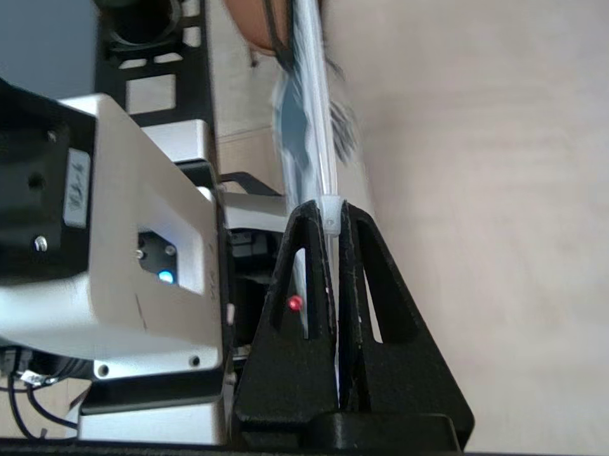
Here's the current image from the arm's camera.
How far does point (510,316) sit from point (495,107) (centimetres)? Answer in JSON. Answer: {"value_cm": 14.2}
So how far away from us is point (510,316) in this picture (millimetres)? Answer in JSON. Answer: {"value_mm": 238}
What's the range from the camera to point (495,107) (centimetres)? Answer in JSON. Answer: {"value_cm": 28.2}
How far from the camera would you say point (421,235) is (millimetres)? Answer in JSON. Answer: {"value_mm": 258}
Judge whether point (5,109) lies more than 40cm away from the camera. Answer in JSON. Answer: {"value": false}
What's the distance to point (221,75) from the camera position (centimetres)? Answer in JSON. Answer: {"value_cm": 144.9}
